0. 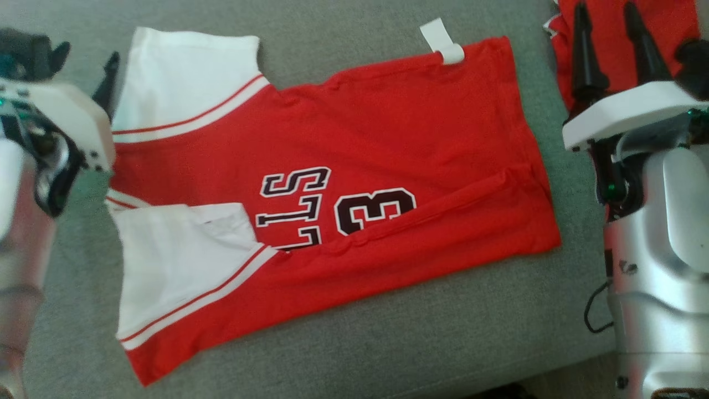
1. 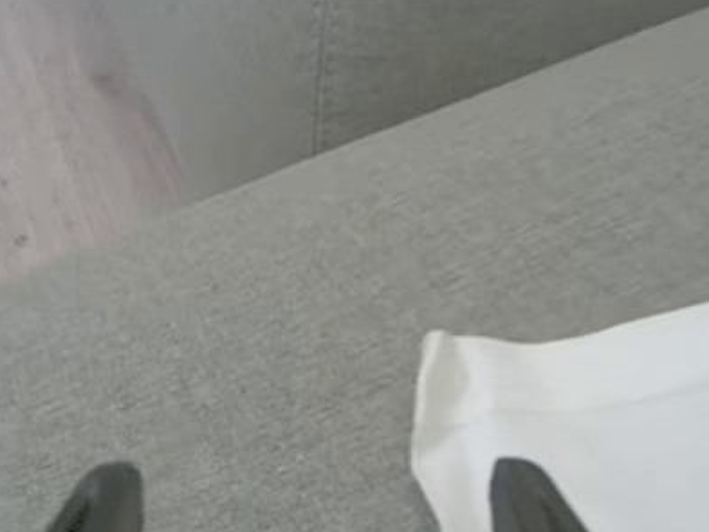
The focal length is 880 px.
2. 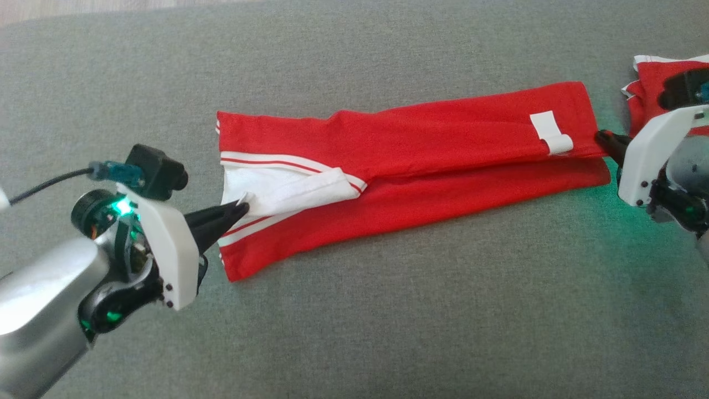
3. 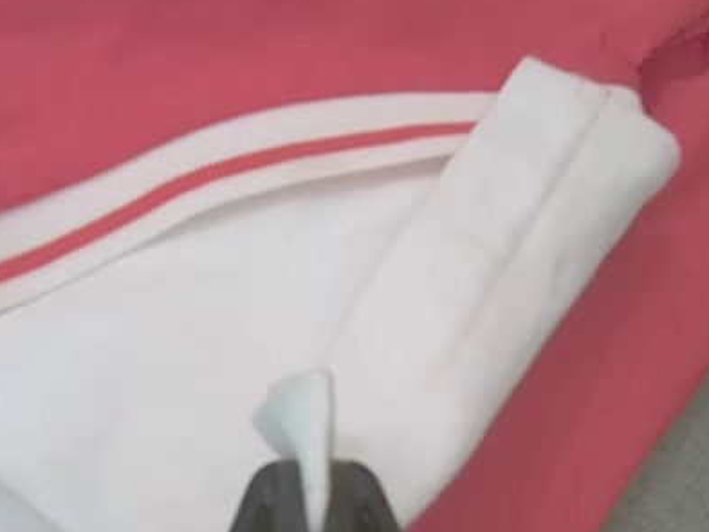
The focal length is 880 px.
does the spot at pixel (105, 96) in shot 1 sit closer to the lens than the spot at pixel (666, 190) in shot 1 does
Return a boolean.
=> False
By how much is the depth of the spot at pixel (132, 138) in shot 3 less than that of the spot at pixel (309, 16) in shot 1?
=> 180 mm.
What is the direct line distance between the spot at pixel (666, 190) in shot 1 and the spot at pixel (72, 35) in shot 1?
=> Approximately 790 mm.
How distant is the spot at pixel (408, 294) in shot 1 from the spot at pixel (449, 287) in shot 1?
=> Approximately 9 mm.
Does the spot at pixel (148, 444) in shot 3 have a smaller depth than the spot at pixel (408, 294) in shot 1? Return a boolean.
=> True
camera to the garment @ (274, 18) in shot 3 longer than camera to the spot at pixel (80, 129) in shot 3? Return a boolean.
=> True
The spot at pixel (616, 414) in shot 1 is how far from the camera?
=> Approximately 158 mm.
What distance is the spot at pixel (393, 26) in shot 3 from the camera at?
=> Approximately 218 mm.
